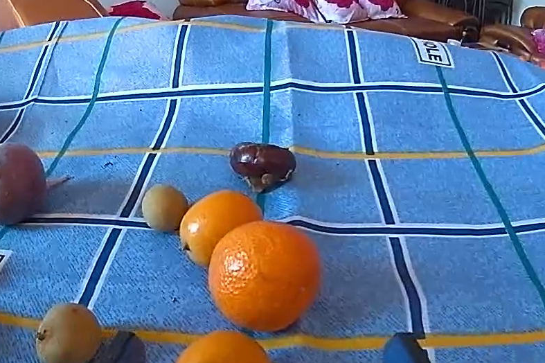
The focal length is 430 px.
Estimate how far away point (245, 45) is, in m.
0.348
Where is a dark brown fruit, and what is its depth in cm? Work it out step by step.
Position in the image: (262, 163)
Endpoints: (230, 167), (296, 167)
Apparent size = 296 - 230 = 66 px
Real size: about 3.9 cm
Distance = focal length * real size / apparent size = 430 * 3.9 / 66 = 25.4 cm
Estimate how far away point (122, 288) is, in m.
0.192
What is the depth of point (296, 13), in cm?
210.4
